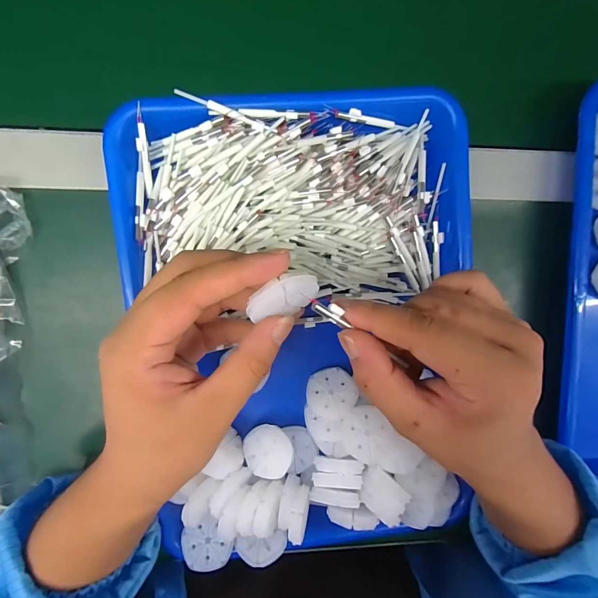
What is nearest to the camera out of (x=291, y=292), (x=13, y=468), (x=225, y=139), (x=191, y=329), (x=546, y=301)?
(x=291, y=292)

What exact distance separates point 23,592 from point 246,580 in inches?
6.27

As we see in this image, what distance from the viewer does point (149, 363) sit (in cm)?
15.9

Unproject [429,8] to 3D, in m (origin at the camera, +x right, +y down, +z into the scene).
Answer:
(0.241, -0.535, 0.653)

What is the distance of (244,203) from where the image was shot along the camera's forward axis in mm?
249

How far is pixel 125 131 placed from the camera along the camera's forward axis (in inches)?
9.16

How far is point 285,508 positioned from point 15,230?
0.910ft

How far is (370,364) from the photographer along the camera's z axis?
0.177m

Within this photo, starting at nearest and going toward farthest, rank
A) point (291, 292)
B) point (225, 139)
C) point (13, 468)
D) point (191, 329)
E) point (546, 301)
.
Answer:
point (291, 292), point (191, 329), point (225, 139), point (13, 468), point (546, 301)

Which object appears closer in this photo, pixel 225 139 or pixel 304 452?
pixel 225 139

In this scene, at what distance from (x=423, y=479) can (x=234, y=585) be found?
17.3 centimetres

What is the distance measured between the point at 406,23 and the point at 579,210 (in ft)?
2.011

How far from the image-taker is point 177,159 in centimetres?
24.4

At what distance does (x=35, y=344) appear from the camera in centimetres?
26.9

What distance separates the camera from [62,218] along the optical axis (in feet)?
0.898

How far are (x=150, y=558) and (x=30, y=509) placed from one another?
0.085 meters

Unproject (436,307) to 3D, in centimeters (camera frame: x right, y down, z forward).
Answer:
(7.0, 0.5, 18.0)

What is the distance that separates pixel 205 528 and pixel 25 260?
0.242 metres

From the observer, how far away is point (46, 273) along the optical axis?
0.889 ft

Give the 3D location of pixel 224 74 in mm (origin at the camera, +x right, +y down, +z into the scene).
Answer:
(-161, -485, 763)

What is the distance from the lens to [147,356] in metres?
0.157

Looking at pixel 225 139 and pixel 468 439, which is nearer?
pixel 468 439

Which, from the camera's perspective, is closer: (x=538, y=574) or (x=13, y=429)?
(x=538, y=574)
